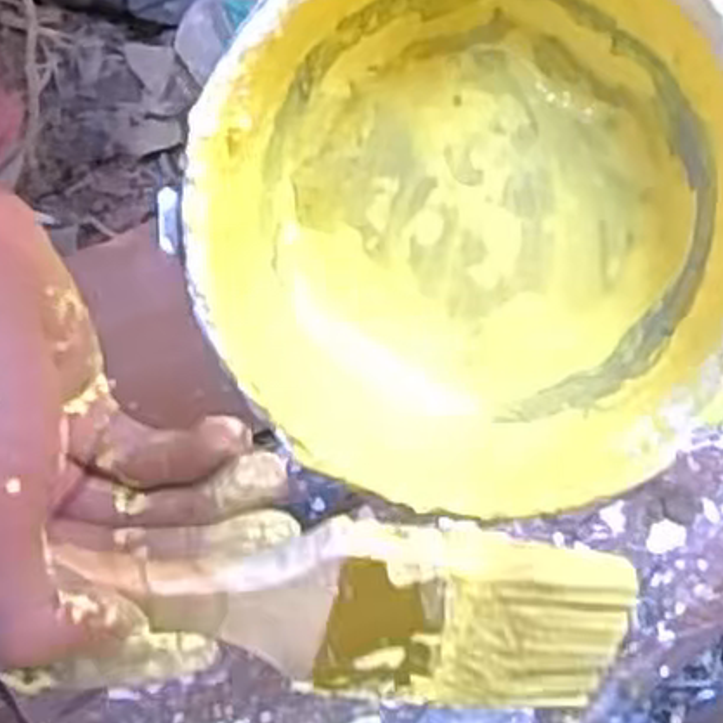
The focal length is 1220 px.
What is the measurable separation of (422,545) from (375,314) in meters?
0.185

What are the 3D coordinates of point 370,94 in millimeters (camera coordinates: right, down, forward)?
(3, -99, 443)

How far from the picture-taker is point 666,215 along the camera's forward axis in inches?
17.24

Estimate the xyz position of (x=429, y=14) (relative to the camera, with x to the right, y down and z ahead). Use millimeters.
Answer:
(25, -128, 440)

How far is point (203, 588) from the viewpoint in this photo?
277mm

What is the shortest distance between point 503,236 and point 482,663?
0.625 ft

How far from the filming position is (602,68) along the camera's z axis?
0.437 m

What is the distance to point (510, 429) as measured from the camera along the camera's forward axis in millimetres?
455

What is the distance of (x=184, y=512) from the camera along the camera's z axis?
0.292m

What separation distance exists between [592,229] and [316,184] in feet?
0.337

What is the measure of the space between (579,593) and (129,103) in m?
0.583

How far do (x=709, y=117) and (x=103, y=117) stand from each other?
1.548 feet

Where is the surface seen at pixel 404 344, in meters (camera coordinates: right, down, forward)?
(0.016, -0.007, 0.456)

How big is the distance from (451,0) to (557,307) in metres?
0.119

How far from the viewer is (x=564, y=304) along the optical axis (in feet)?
1.477

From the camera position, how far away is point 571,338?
45.3 centimetres

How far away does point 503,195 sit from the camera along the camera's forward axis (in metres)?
0.440

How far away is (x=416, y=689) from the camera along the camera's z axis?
0.978 ft
